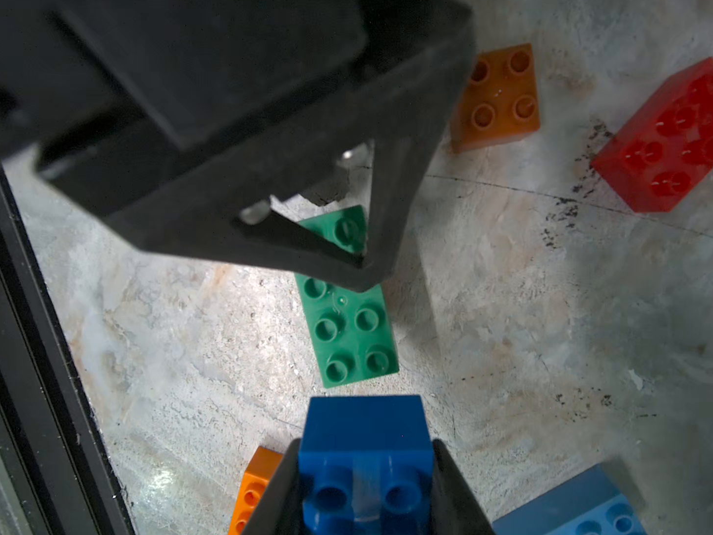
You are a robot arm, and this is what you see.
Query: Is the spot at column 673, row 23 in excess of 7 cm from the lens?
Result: yes
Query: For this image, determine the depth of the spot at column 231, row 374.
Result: 17.7 cm
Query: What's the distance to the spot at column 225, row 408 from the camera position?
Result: 18.0 cm
